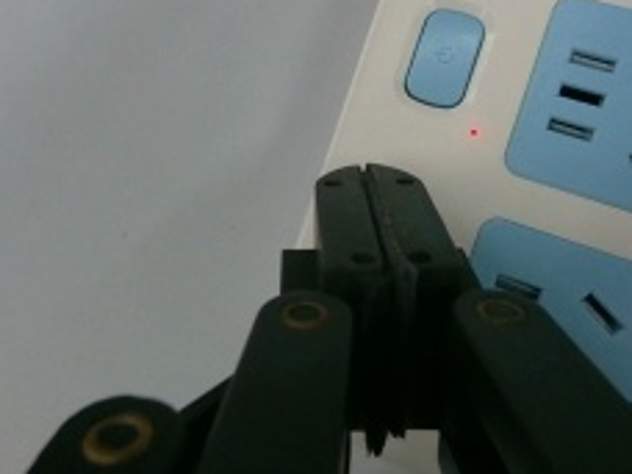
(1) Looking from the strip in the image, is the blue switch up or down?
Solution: up
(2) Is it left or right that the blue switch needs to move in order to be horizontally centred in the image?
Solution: left
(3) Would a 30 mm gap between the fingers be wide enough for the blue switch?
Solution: yes
